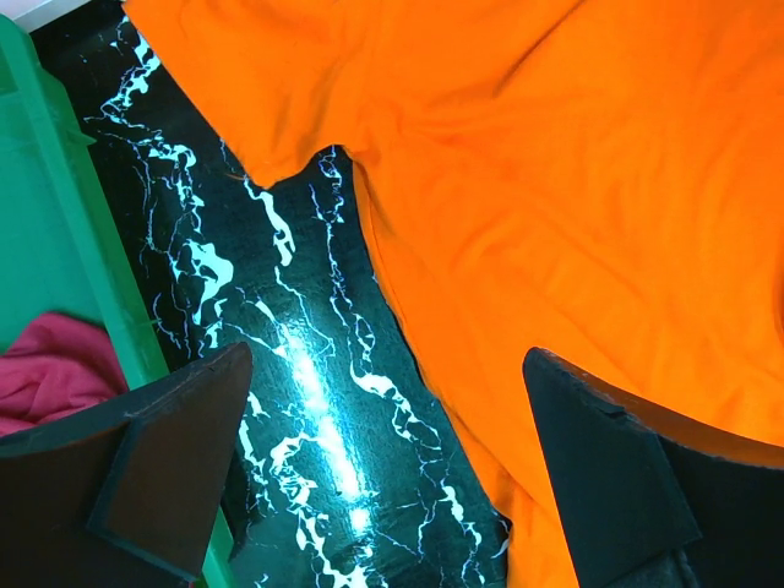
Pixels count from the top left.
Does the TCP fall short of the orange cloth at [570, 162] after 27 cm along its heading? Return a boolean.

false

